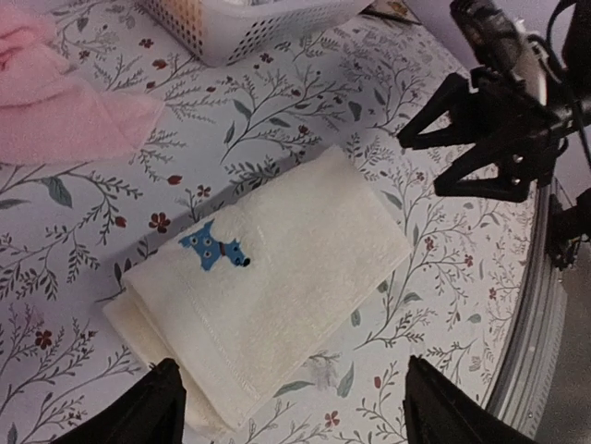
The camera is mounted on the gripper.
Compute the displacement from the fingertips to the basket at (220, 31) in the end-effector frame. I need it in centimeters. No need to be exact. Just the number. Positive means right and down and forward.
-6, -13, 22
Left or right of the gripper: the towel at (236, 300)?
left
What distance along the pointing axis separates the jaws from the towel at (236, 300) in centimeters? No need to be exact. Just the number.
10
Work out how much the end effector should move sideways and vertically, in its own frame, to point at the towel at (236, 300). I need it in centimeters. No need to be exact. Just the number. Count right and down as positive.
-4, 5
